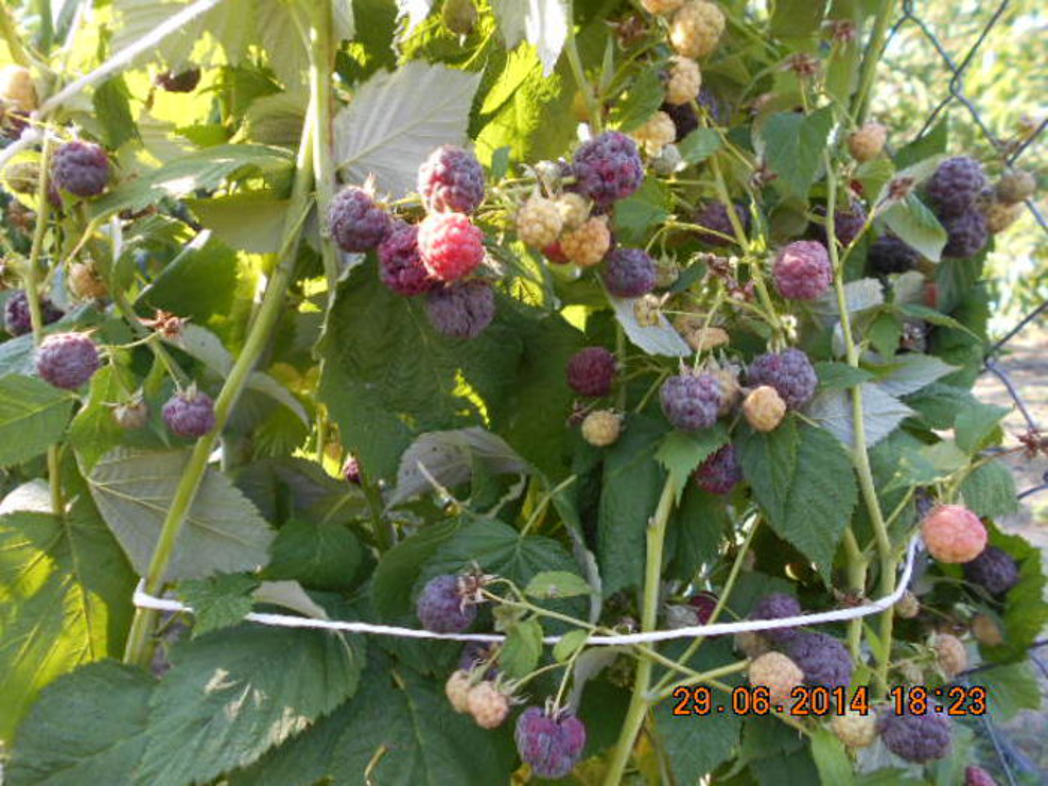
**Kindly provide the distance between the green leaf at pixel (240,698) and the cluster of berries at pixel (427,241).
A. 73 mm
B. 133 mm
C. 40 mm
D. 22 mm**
B

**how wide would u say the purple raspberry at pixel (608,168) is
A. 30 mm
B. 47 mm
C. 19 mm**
C

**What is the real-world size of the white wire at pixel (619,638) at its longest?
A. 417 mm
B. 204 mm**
B

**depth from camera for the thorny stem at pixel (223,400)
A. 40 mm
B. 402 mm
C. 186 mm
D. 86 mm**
B

